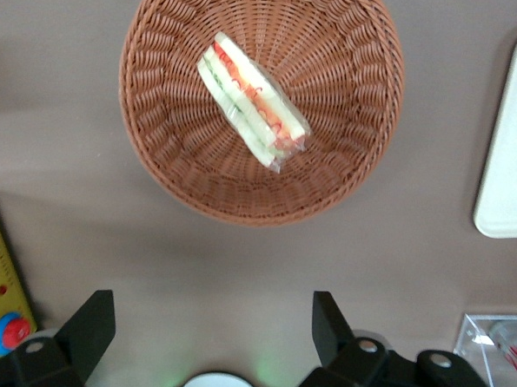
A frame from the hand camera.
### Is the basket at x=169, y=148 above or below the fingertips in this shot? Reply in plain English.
In the shot, the basket at x=169, y=148 is above the fingertips.

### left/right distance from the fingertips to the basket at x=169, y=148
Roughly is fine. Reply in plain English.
The side-to-side move that centers the gripper on the basket at x=169, y=148 is 3 inches left.

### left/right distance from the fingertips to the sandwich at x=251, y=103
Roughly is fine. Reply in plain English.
The side-to-side move that centers the gripper on the sandwich at x=251, y=103 is 1 inch right.

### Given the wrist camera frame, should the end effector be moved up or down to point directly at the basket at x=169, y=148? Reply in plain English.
To line up on the basket at x=169, y=148, the camera view shows the gripper should go up.

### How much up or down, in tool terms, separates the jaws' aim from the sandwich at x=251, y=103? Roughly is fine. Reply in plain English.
In the wrist camera image, the vertical offset of the sandwich at x=251, y=103 from the gripper's pointing line is 4 inches up.

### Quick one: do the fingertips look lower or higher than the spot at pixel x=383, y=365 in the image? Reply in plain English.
The fingertips are higher in the image.

